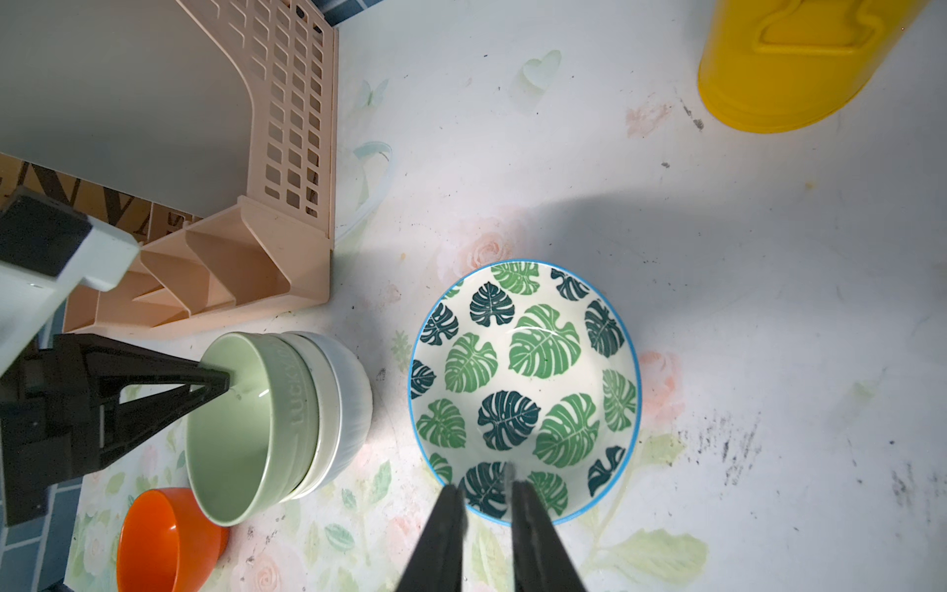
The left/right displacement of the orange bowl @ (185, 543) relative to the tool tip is 10.7 inches to the left.
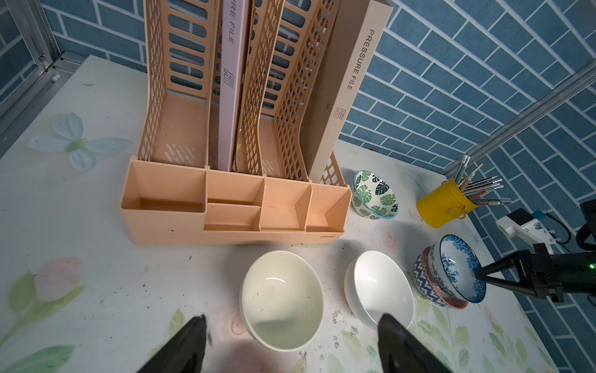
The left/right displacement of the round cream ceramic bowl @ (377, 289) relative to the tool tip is 5.9 inches to the right.
